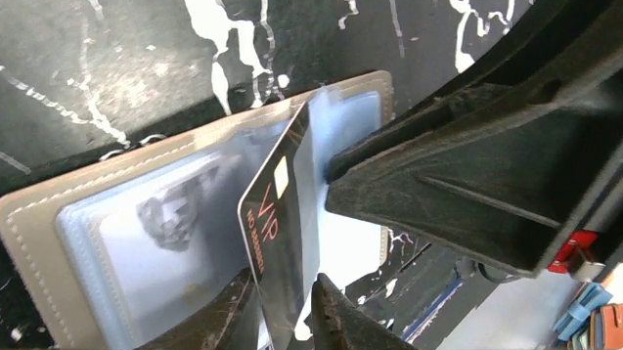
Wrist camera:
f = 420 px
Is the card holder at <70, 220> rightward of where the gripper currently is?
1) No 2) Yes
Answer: 1)
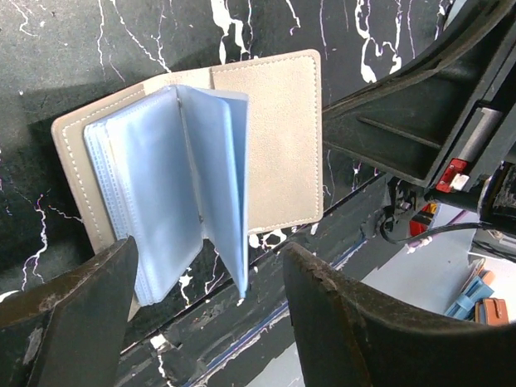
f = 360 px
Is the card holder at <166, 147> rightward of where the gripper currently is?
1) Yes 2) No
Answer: 2)
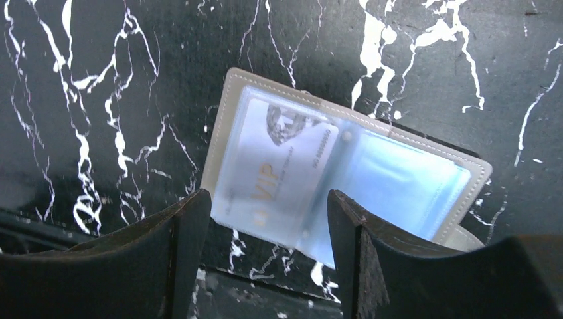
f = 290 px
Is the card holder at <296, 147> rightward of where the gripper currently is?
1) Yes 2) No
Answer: 1)
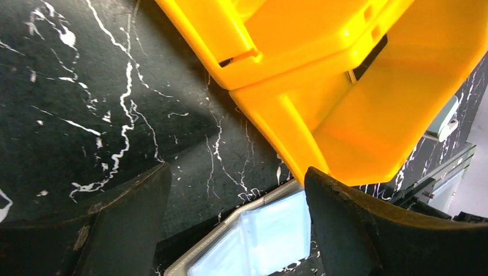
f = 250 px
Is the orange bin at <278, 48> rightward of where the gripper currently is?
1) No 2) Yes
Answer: 2)
